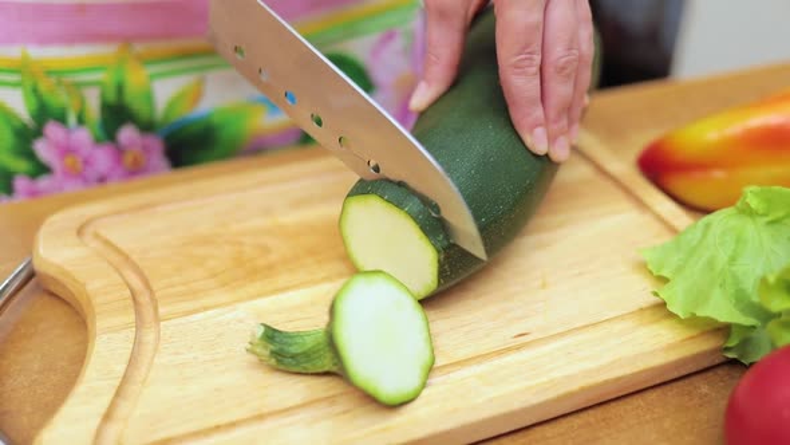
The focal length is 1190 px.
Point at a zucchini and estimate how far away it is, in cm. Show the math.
Pixel: (473, 172)
Opposite edges: (395, 276), (492, 8)
Span in the image = sqrt((492 - 395)**2 + (276 - 8)**2) = 285 px
Real span ~ 14.6 cm
Distance from the camera = focal length * real span / span in the image = 1190 * 14.6 / 285 = 61.0 cm
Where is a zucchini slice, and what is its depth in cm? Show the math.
Pixel: (360, 341)
Opposite edges: (249, 343), (430, 338)
Span in the image = sqrt((430 - 249)**2 + (343 - 338)**2) = 181 px
Real span ~ 8.4 cm
Distance from the camera = focal length * real span / span in the image = 1190 * 8.4 / 181 = 55.2 cm
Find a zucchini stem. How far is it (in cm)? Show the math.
Pixel: (295, 350)
Opposite edges: (251, 341), (338, 361)
Span in the image = sqrt((338 - 251)**2 + (361 - 341)**2) = 89 px
Real span ~ 4.2 cm
Distance from the camera = focal length * real span / span in the image = 1190 * 4.2 / 89 = 56.2 cm
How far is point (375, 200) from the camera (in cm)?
58.7
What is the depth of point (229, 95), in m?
0.724
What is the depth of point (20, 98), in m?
0.682
